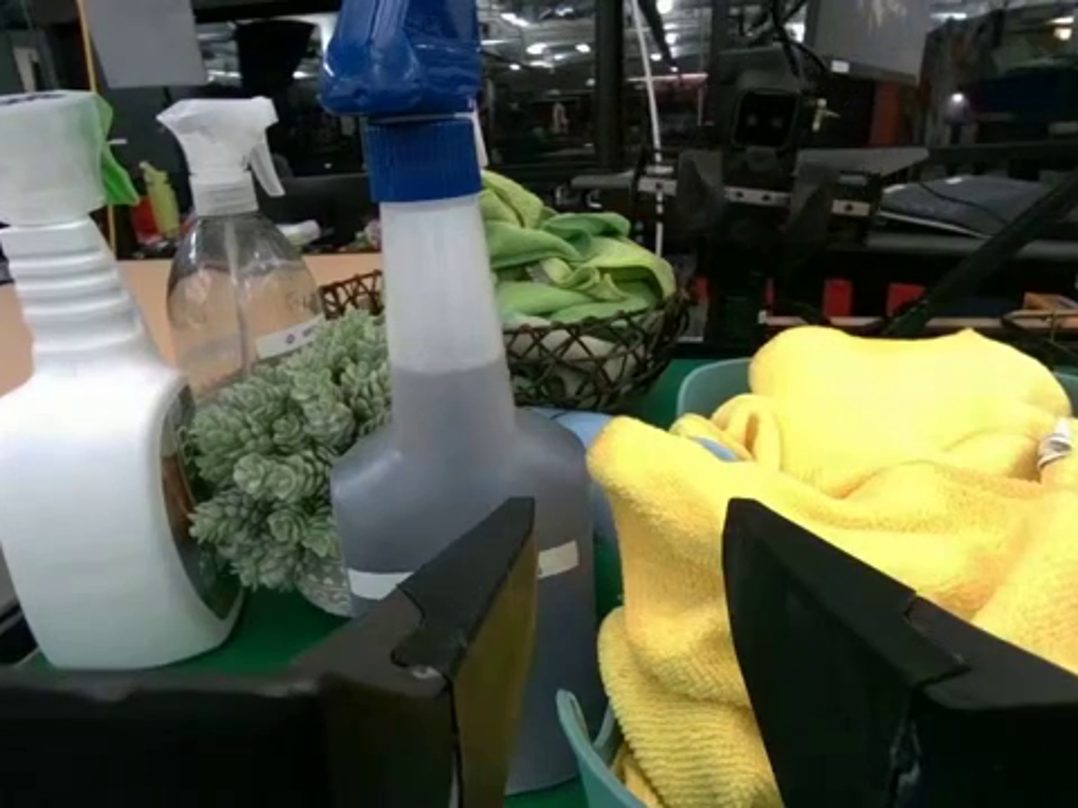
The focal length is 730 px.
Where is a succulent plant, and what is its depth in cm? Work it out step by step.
Pixel: (281, 452)
Edge pixels: (250, 587), (304, 342)
Size in the image = √((304 − 250)² + (587 − 342)²) = 251 px
Actual size ≈ 12.0 cm
Distance from the camera = focal length × actual size / size in the image = 730 × 12.0 / 251 = 34.9 cm
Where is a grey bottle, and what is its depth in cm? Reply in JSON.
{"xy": [452, 452], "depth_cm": 23.0}
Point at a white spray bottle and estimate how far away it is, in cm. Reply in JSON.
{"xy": [79, 494], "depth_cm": 30.6}
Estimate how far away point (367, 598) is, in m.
0.239
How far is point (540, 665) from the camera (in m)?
0.247
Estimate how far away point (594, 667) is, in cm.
25.7
